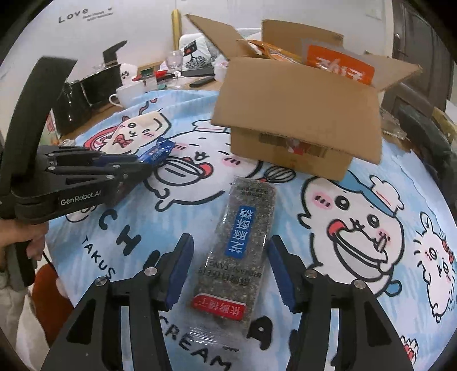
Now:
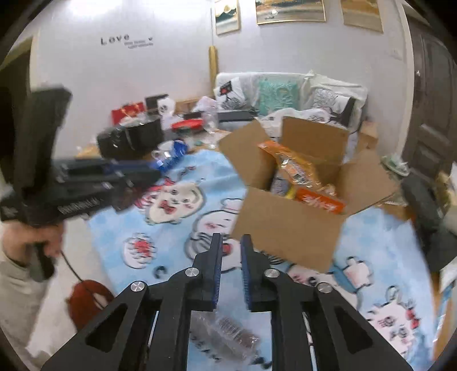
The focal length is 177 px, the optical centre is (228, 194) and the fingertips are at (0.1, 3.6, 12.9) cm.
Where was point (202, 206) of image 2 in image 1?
[168, 130]
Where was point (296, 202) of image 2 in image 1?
[308, 67]
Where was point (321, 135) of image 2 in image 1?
[311, 36]
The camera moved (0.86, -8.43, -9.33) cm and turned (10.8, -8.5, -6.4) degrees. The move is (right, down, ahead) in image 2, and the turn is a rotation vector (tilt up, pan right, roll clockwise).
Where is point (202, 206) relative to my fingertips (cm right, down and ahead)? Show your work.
In image 1: (168, 130)
Lens distortion: too large to triangulate
Depth by eye ≈ 38.1 cm
Right of the camera = (x - centre x) · depth / focal length = (202 - 228) · 38.1 / 177 = -5.6 cm
Down from the camera = (y - centre y) · depth / focal length = (206 - 194) · 38.1 / 177 = 2.6 cm
Offset = (right, down, depth) - fingertips = (-5.6, 2.6, 38.1) - (0.1, 3.6, 12.9) = (-5.7, -1.0, 25.2) cm
Is that point where the fingertips would close? no
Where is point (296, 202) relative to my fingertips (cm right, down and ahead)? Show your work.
In image 1: (308, 67)
Lens distortion: too large to triangulate
Depth by eye ≈ 20.2 cm
Right of the camera ≈ 8.2 cm
Down from the camera ≈ 0.9 cm
Offset = (right, down, depth) - fingertips = (8.2, 0.9, 20.2) - (0.1, 3.6, 12.9) = (8.1, -2.7, 7.3) cm
Is that point where the fingertips would close? no
